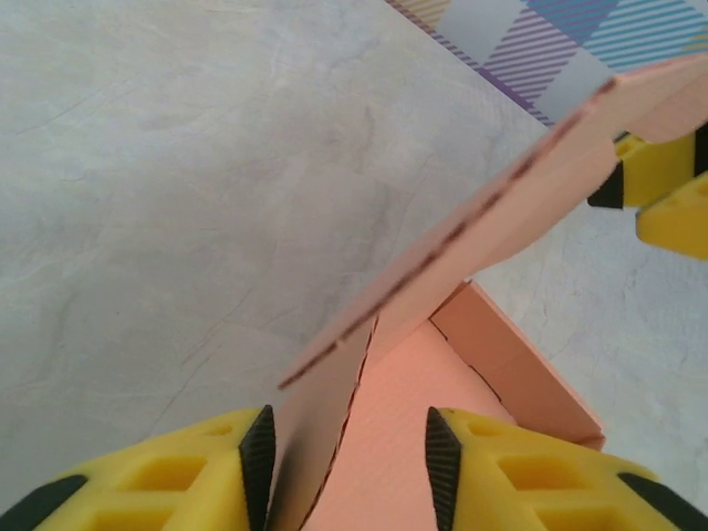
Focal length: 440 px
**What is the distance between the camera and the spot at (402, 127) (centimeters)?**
38.7 centimeters

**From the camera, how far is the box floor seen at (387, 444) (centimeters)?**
20.6 centimeters

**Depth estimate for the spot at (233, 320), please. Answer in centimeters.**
21.2 centimeters

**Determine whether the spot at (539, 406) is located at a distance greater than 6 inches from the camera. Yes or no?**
Yes

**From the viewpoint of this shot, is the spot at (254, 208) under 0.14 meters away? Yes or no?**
No

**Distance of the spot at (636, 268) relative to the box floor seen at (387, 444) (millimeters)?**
347 millimeters

